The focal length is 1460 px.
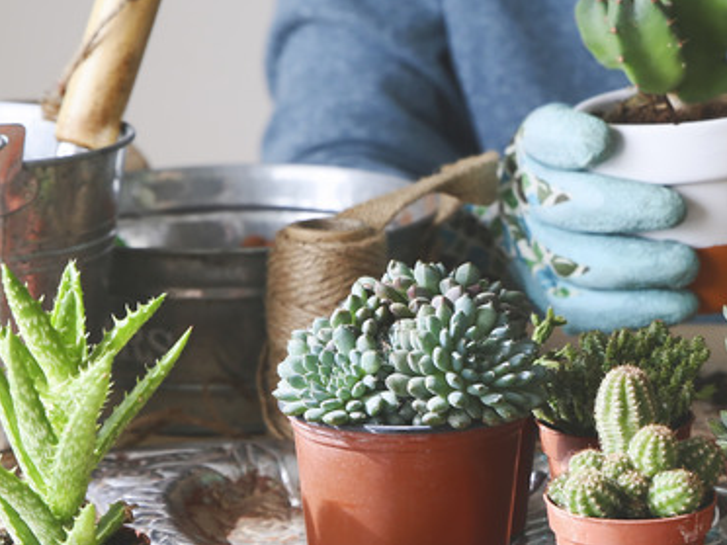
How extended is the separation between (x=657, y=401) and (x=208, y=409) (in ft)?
1.17

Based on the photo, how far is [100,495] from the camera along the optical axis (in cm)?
81

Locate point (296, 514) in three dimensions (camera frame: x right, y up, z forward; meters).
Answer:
(-0.04, -0.14, 0.83)

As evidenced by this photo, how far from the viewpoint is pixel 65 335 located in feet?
1.96

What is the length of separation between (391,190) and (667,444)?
0.45 m

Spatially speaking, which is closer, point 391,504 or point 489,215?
point 391,504

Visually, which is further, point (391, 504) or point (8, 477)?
point (391, 504)

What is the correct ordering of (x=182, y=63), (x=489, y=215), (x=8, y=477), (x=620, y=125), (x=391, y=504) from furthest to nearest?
(x=182, y=63), (x=489, y=215), (x=620, y=125), (x=391, y=504), (x=8, y=477)

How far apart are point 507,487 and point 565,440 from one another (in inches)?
2.4

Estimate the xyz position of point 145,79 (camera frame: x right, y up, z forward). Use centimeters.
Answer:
(-37, 33, 248)

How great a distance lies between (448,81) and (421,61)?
2.2 inches

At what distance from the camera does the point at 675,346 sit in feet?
2.44

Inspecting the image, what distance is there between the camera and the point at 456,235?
110cm

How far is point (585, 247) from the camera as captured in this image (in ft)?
3.07

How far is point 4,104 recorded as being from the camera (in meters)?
0.98

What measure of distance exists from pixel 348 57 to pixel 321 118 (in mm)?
85

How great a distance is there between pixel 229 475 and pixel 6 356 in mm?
308

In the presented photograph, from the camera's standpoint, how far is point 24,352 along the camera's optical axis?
0.58m

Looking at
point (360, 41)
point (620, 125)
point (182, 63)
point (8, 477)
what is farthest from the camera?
point (182, 63)

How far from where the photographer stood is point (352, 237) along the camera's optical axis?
885mm

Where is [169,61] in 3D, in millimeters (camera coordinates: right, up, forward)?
(-330, 358, 2466)

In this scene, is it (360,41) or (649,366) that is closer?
(649,366)

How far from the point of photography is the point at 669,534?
0.60 m
